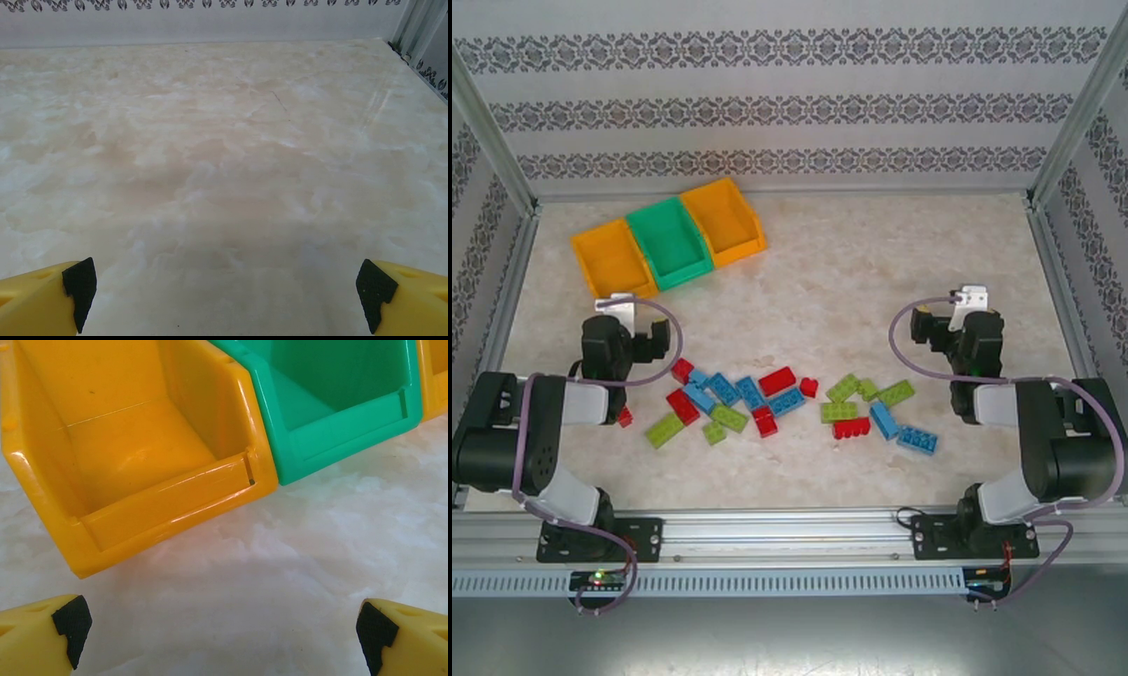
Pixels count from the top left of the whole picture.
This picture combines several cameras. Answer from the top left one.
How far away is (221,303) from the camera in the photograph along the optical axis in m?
0.162

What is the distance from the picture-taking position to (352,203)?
20.9 centimetres

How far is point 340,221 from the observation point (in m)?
0.199

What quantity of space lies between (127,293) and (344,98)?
0.922ft

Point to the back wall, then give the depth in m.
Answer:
(210, 21), 0.394 m

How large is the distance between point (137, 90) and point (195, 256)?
0.698 feet

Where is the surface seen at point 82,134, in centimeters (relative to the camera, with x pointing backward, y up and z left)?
(-26.3, 3.5, 13.6)

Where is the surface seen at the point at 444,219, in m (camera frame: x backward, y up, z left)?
(-0.200, -0.036, -0.162)

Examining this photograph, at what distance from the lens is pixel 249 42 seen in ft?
1.295

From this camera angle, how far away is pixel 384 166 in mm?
235

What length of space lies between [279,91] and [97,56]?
24.9 cm

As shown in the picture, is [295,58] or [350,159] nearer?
[350,159]

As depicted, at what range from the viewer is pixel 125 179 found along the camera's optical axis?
0.226 m

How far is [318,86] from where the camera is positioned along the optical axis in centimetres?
31.9

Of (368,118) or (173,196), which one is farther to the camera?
(368,118)

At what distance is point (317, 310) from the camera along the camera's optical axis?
0.522ft

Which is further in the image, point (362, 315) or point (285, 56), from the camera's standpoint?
point (285, 56)

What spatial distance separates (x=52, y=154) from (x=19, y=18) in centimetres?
27.0
